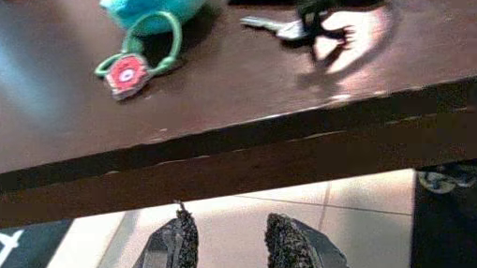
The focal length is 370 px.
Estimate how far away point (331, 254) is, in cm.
8.7
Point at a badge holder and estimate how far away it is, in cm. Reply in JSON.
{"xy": [126, 71], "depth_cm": 21.7}
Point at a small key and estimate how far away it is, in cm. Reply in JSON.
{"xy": [289, 31], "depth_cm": 18.9}
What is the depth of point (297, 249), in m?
0.088
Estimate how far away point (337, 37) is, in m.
0.173
